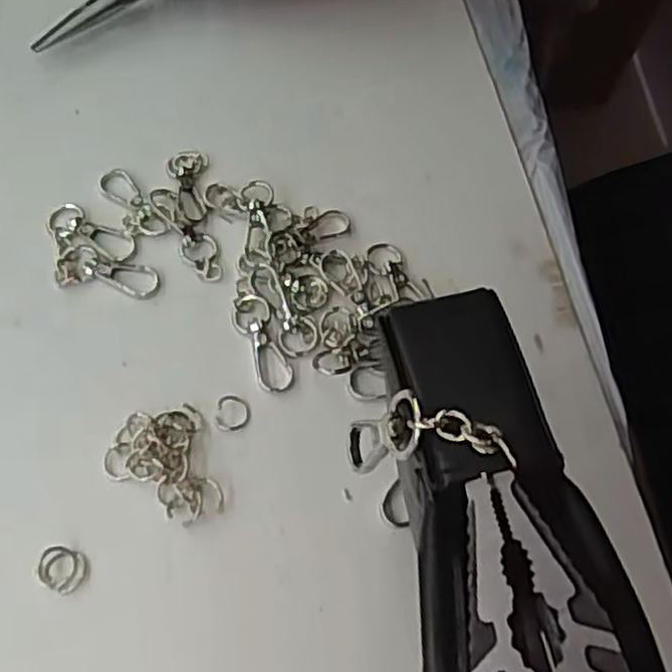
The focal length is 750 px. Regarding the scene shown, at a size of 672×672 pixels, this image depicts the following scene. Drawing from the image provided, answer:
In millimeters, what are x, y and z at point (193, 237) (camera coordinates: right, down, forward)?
(-59, -42, 305)

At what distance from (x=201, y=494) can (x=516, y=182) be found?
0.185m

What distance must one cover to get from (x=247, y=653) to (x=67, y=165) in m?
0.202

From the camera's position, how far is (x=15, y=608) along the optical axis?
0.253m

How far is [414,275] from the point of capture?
30.6 centimetres

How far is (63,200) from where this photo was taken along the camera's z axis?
0.309 m

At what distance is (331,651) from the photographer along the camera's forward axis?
25.5cm

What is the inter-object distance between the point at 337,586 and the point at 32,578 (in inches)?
3.88

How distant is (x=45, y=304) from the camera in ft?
0.960

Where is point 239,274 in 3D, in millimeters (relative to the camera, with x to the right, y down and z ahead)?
(-39, -26, 301)

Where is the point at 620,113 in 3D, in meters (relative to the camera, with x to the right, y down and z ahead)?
(0.585, -0.461, 1.485)

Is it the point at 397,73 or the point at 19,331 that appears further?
the point at 397,73

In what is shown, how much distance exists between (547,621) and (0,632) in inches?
7.01

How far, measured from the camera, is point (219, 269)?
30.1 cm

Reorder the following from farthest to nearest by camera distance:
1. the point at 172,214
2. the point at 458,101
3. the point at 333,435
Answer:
the point at 458,101
the point at 172,214
the point at 333,435

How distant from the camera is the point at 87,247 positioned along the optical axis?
0.299 metres

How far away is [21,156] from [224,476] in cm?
16.5

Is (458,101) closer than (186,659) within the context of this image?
No

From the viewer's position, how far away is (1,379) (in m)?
0.281

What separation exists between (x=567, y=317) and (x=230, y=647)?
17.0cm

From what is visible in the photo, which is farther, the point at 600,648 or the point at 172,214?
the point at 172,214

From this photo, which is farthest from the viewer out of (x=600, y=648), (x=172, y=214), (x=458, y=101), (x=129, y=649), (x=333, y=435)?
(x=458, y=101)

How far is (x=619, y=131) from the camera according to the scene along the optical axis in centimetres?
152.8
